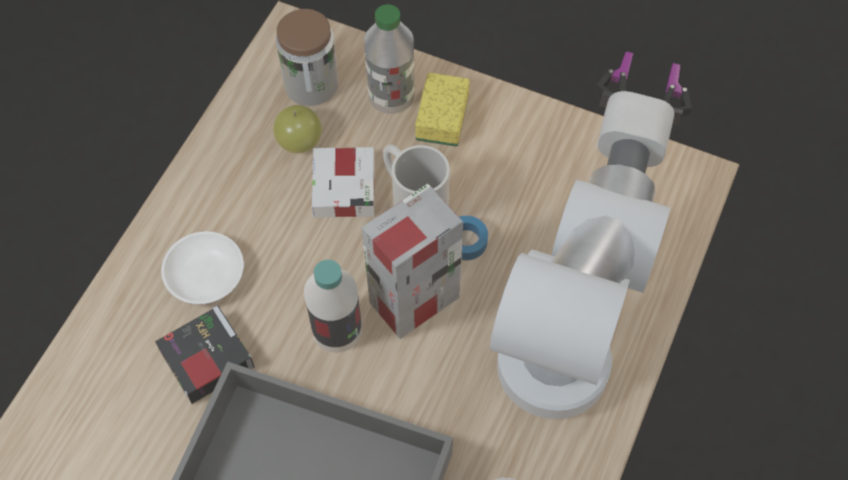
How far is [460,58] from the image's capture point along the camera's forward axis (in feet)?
8.54

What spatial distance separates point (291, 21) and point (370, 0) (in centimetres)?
128.6

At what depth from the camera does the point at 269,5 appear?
2.68 m

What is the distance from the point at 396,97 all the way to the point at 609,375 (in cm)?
45.4

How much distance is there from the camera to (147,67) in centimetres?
259.6

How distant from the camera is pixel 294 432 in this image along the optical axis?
1.29 metres

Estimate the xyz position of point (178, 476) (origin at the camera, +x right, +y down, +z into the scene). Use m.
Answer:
(-0.259, 0.250, 1.217)

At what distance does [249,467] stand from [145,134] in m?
1.39

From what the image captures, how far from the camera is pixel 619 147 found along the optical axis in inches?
51.52

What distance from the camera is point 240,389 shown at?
1318 millimetres

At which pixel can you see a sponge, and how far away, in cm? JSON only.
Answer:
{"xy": [442, 109], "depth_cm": 146.9}

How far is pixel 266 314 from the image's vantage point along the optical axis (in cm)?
136.8

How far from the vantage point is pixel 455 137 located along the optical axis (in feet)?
4.80

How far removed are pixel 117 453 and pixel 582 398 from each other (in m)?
0.52

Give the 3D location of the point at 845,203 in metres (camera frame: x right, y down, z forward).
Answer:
(0.881, -0.076, 2.412)

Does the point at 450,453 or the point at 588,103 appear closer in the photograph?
the point at 450,453

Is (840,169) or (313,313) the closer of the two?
(313,313)

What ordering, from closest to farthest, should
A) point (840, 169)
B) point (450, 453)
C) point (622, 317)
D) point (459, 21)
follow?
point (450, 453)
point (622, 317)
point (840, 169)
point (459, 21)
